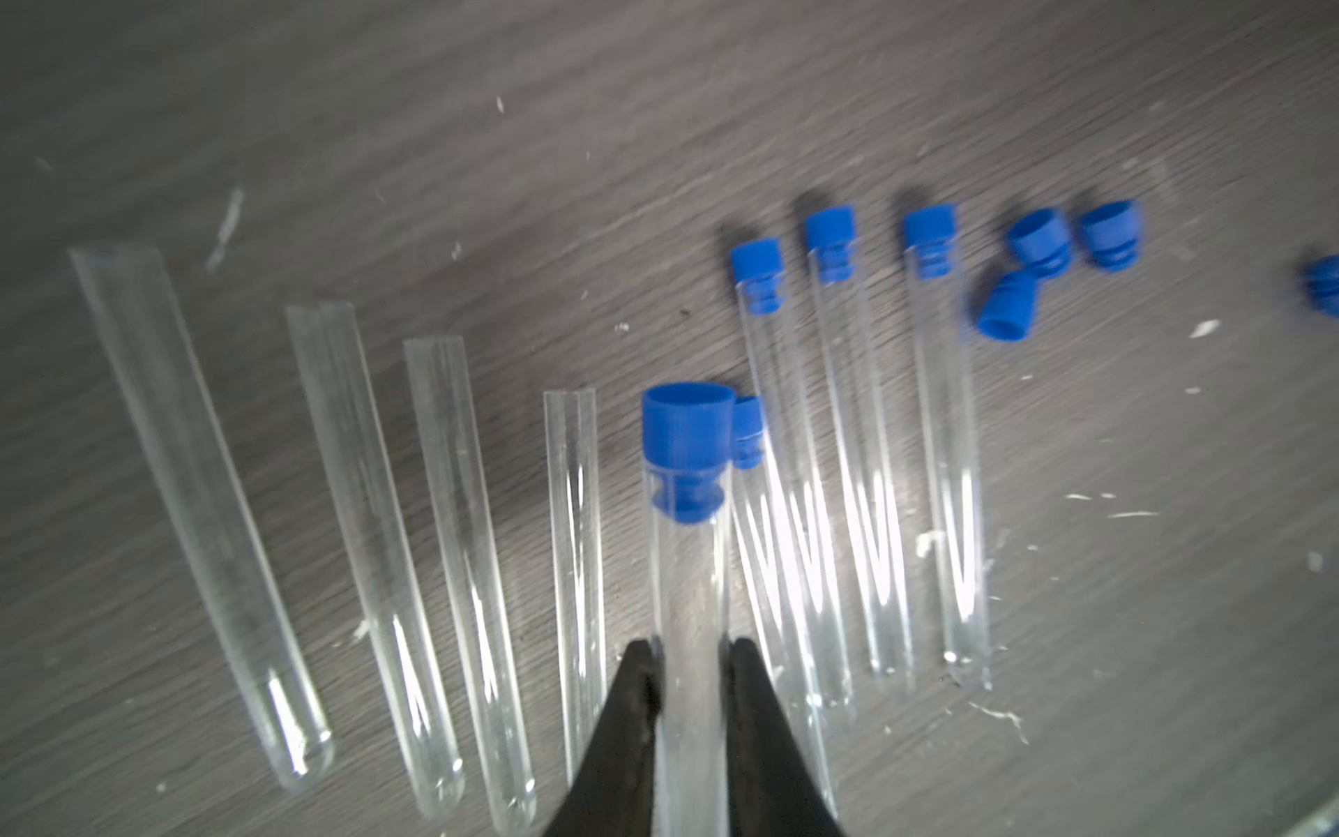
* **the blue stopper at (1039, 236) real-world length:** 2 centimetres
